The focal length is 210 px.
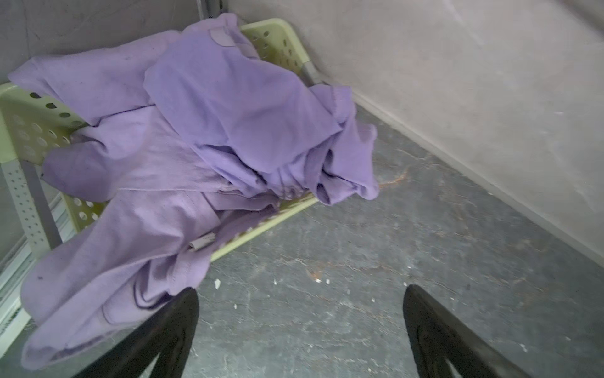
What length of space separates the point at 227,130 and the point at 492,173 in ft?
1.58

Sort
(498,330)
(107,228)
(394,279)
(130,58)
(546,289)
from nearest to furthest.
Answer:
(107,228) → (130,58) → (394,279) → (498,330) → (546,289)

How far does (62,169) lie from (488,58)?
47.8 centimetres

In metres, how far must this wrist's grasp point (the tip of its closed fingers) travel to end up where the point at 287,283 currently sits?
0.20

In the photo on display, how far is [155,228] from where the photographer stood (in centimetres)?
19.7

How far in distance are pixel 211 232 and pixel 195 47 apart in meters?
0.16

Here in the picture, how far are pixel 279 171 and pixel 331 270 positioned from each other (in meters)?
0.16

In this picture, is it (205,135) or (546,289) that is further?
(546,289)

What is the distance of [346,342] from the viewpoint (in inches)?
11.09

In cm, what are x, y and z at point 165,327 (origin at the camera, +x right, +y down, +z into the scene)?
(-4.7, 4.8, 7.4)

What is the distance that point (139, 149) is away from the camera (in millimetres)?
229

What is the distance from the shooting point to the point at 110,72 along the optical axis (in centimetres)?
20.3

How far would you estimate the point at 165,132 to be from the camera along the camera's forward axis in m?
0.23

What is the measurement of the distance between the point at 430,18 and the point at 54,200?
16.86 inches

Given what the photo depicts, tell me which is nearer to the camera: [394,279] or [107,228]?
[107,228]

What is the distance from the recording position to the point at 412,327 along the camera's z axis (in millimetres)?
89

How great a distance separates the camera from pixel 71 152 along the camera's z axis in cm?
21.8

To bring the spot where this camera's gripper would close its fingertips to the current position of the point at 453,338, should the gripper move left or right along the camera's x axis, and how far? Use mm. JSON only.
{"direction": "right", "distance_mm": 48}

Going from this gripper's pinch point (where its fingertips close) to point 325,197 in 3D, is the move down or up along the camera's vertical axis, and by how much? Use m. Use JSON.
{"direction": "up", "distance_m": 0.034}

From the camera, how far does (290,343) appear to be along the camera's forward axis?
0.872ft

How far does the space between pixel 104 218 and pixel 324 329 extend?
0.27 meters

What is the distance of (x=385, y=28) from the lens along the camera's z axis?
0.28 m

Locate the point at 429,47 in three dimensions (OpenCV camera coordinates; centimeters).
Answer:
(16.6, -16.0, 27.4)

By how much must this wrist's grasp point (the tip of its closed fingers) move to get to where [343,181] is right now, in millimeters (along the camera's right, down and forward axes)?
(46, -49, 136)

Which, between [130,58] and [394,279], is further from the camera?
[394,279]

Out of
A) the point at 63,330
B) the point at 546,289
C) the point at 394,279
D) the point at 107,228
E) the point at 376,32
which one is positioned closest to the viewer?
the point at 63,330

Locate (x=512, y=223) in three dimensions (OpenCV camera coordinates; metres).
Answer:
(0.396, 0.077, 0.396)
